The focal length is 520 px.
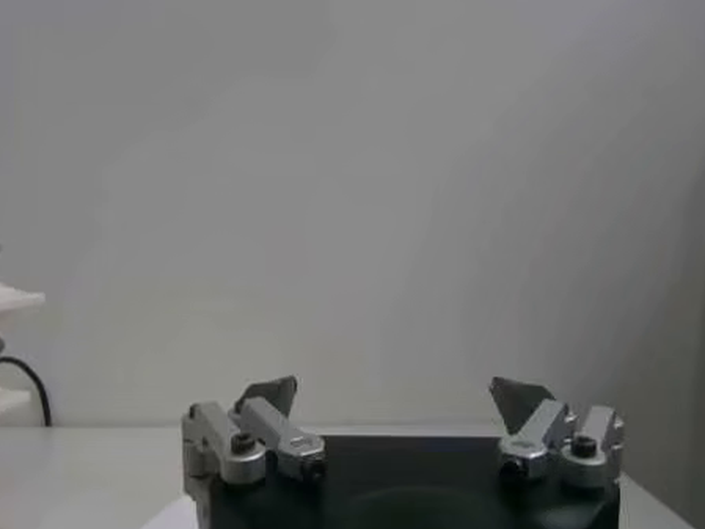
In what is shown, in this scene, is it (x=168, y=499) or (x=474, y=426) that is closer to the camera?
(x=168, y=499)

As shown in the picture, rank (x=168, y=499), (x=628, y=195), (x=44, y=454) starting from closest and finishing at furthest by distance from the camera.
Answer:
(x=168, y=499) < (x=44, y=454) < (x=628, y=195)

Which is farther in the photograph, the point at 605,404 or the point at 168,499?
the point at 605,404

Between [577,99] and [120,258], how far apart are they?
0.60 meters

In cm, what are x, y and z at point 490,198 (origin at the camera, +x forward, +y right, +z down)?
(63.8, 17.3, -8.3)

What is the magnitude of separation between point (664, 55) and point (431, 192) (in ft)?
1.15

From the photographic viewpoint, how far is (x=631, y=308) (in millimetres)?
655

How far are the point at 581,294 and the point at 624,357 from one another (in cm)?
10.3

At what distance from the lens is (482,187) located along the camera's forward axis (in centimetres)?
63.6

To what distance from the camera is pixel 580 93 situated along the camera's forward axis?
2.084 feet

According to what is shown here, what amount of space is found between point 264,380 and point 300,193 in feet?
0.76

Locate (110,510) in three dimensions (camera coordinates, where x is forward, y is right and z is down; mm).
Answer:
(434, -202, 206)

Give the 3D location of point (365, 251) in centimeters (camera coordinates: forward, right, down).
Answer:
(63.4, 1.6, -1.6)

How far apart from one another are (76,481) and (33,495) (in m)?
0.04

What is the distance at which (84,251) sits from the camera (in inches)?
24.62

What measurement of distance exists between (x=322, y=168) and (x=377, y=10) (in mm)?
202

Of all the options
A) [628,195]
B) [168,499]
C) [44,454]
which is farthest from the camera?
[628,195]

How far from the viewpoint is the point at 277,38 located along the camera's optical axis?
0.62m

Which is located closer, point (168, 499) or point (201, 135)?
point (168, 499)

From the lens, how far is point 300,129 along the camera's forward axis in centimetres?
62.5

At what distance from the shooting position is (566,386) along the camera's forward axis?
2.147 ft

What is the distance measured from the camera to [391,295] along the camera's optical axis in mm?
637

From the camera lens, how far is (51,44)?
2.028ft
